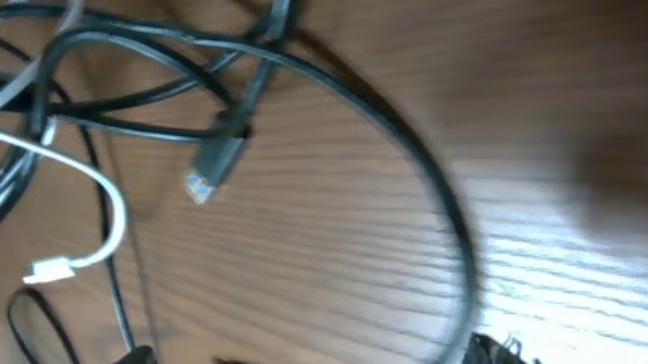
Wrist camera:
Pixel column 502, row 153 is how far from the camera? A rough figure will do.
0.12 m
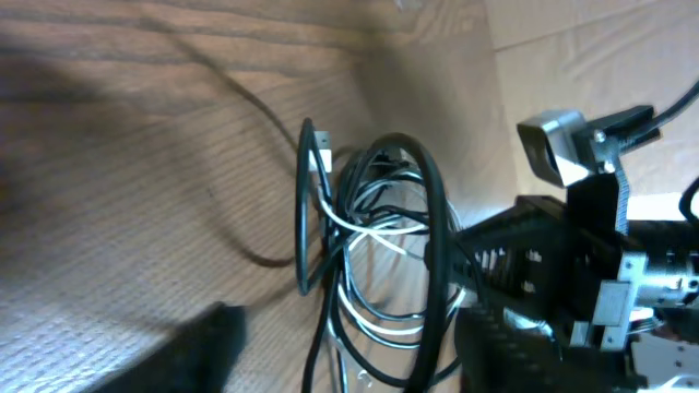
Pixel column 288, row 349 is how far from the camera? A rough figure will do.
0.20 m
